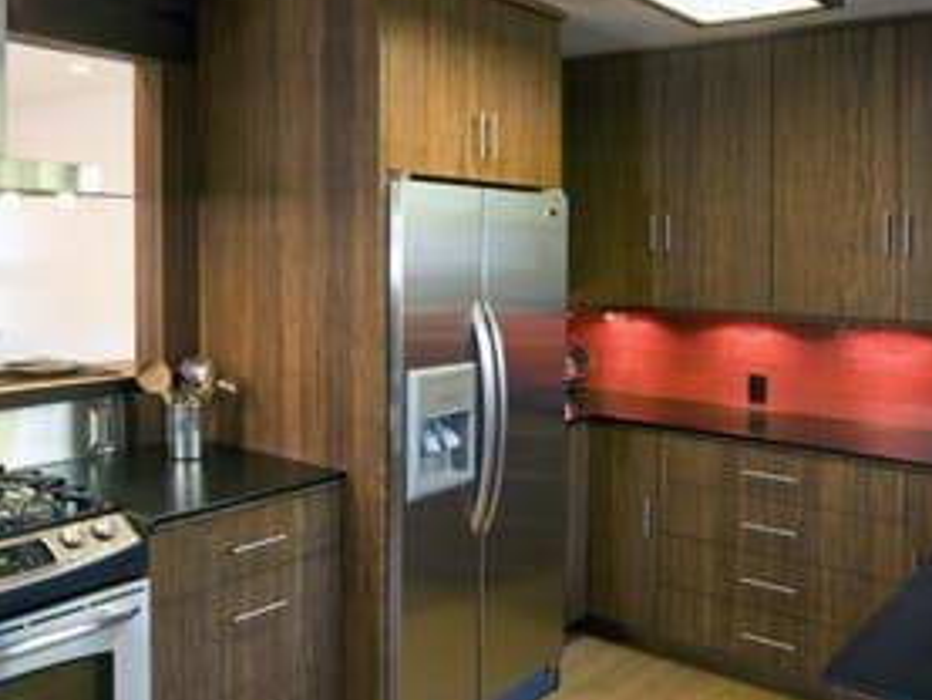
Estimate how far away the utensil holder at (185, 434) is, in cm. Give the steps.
Opposite edges: (186, 400), (185, 462)
True size ≈ 18.4 cm
Size in pixels = √((186 - 185)² + (462 - 400)²) = 62 px
Focal length ≈ 970 px
Distance from the camera = focal length · true size / size in pixels = 970 · 18.4 / 62 = 287.9 cm
